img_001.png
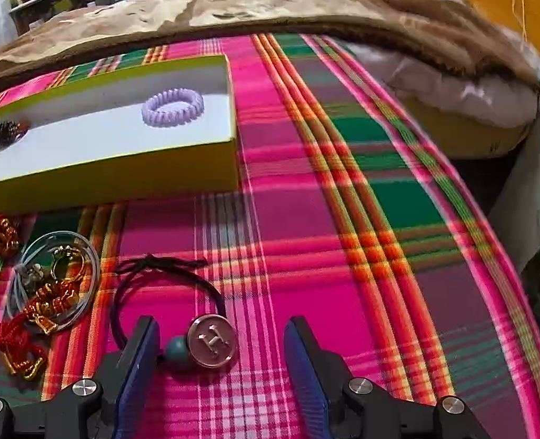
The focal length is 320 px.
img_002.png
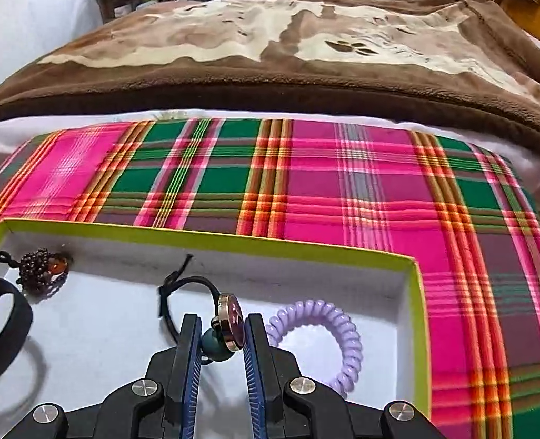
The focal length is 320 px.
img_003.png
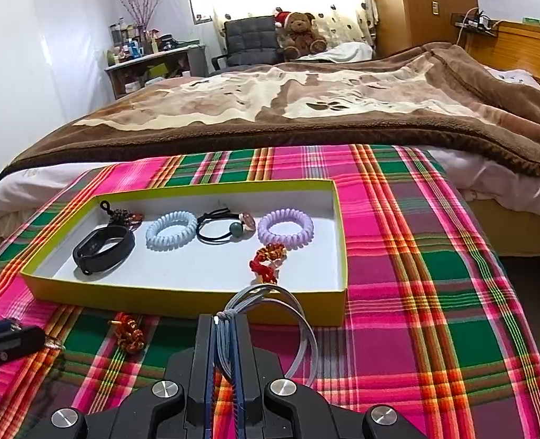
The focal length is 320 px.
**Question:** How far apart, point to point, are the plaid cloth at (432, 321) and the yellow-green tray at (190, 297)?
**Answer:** about 16.8 cm

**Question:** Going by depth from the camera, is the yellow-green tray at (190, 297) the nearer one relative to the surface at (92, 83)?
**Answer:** yep

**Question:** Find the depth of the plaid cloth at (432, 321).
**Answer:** about 19.9 cm

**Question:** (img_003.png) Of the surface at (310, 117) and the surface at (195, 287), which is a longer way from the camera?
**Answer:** the surface at (310, 117)

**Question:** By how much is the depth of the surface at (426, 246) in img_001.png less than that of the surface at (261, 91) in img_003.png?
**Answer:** 102.3 cm

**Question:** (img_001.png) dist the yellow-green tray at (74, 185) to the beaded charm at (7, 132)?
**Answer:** about 17.1 cm

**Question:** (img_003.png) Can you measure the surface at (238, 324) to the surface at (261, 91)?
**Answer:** about 119.6 cm

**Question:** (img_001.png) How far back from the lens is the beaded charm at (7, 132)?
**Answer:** about 22.9 cm

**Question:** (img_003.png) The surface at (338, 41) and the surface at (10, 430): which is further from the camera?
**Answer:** the surface at (338, 41)

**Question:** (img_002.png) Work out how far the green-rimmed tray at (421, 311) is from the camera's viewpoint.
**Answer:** about 13.0 cm

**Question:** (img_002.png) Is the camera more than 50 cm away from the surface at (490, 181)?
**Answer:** nope

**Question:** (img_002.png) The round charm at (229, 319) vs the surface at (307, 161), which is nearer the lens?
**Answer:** the round charm at (229, 319)

